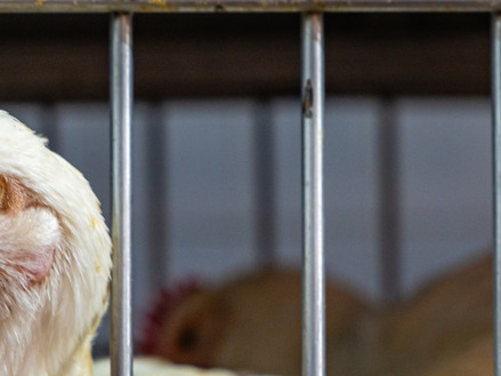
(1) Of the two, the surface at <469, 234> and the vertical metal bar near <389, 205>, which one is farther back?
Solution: The surface at <469, 234>
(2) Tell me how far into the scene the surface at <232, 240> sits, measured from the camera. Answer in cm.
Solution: 72.0 cm
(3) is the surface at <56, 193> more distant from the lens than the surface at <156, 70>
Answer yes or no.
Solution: No
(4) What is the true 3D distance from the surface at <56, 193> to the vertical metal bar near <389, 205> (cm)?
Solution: 46.1 cm
